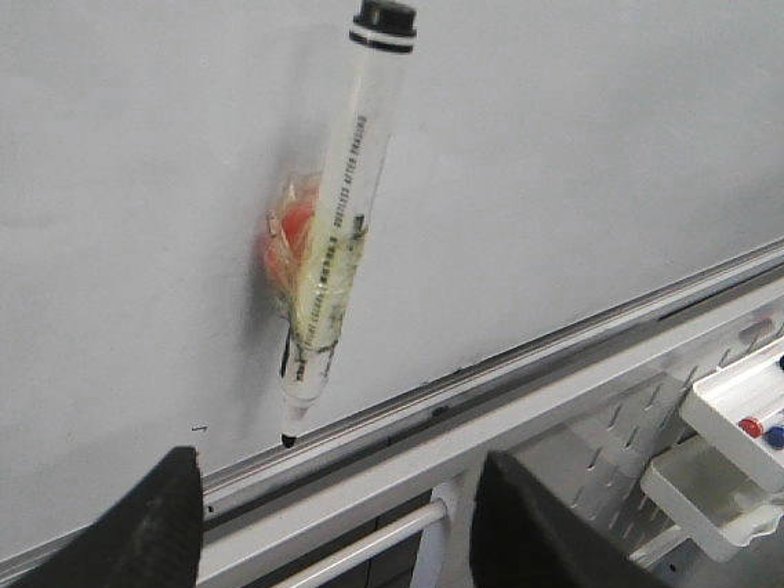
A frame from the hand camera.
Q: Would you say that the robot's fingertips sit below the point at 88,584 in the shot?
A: no
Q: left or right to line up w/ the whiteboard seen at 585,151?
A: right
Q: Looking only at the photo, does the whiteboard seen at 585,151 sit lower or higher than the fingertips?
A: higher
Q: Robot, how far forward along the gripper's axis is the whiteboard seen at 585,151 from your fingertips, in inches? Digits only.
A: 6.3
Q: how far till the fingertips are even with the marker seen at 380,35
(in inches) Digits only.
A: 2.6
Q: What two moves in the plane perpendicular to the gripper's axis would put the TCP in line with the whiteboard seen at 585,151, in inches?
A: right by 3.7, then up by 1.4
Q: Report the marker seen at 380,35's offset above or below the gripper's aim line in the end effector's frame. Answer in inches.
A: up by 2.9
